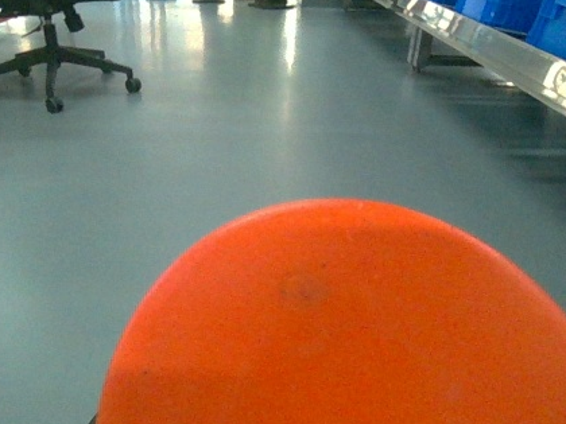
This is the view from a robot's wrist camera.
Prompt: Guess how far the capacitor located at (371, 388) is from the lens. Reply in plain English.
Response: Seen from the camera, the capacitor located at (371, 388) lies at a depth of 6.9 cm.

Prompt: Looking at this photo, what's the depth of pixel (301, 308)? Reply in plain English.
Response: Pixel (301, 308) appears at a camera distance of 7.3 cm.

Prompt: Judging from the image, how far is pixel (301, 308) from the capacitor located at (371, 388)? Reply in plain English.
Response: Pixel (301, 308) and the capacitor located at (371, 388) are 1.4 cm apart.

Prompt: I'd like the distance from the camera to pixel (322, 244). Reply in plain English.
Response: From the viewpoint of this photo, pixel (322, 244) is 7.5 cm away.

